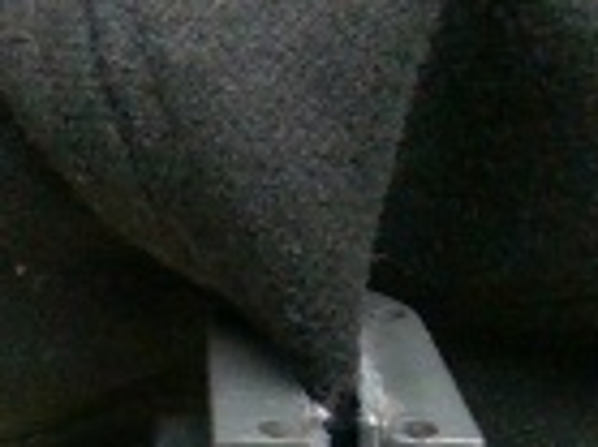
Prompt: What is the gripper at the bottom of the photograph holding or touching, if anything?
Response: Dark grey fabric

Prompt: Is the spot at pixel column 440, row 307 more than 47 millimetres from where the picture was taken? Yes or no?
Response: yes

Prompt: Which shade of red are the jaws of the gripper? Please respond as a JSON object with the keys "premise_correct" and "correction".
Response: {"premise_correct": false, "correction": "The jaws are not red; they are a metallic grey."}

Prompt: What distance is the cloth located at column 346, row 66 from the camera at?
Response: 84 millimetres

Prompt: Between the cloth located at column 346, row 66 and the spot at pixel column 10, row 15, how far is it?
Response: 30 millimetres

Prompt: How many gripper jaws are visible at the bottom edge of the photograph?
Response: Two jaws

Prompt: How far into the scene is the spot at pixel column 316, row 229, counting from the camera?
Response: 85 millimetres

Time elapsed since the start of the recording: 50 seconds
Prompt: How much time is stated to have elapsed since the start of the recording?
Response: 50 seconds

